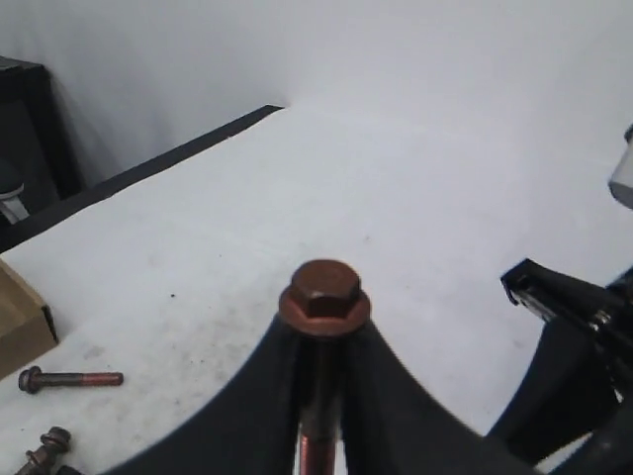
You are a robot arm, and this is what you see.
To grasp the rusty-brown hex-head metal bolt at (323, 302), what opening width is needed? -> 1.9 centimetres
the rusty-brown hex-head metal bolt at (323, 302) vs the box at (27, 329), which is further away -> the box
